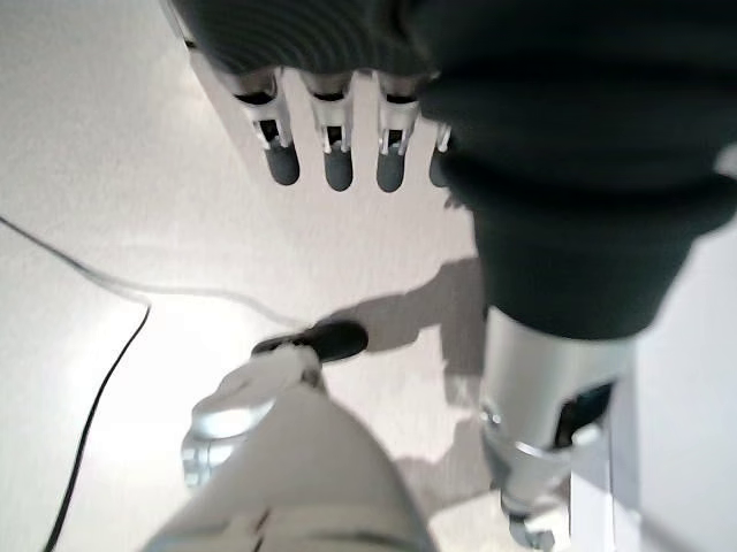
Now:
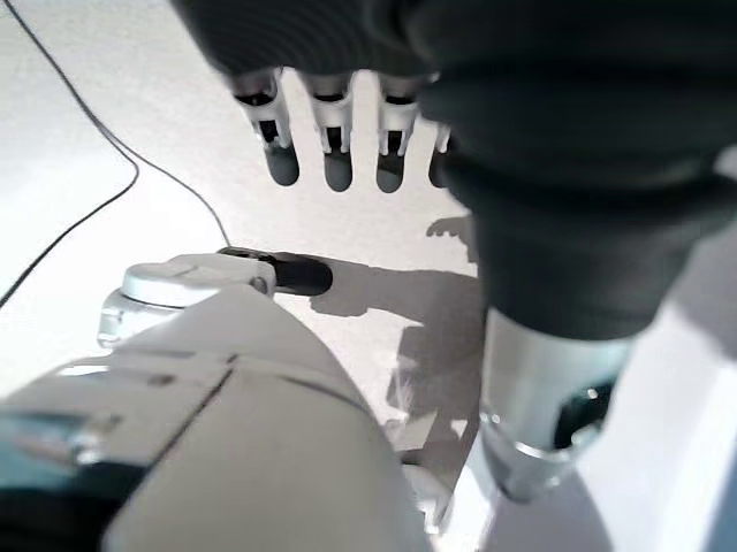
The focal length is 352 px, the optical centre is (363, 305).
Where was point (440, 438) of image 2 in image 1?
hidden
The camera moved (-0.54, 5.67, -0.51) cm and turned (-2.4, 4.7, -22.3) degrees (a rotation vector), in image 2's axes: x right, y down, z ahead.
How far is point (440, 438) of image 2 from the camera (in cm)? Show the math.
In image 1: hidden, so can't triangulate
Estimated depth: about 61.9 cm
